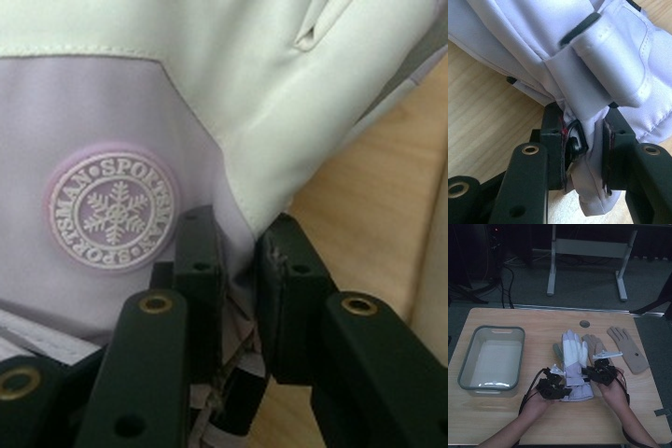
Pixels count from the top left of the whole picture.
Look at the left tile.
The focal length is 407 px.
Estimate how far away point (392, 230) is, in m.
0.158
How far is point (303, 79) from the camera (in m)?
0.083
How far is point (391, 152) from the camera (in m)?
0.174
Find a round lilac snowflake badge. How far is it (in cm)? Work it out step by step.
Position in the image: (114, 213)
Edges: (68, 253), (155, 166)
Span in the image = sqrt((155 - 68)^2 + (253 - 166)^2) = 123 px
Real span ≈ 2.9 cm
Distance from the camera = focal length * real span / span in the image = 407 * 2.9 / 123 = 9.6 cm
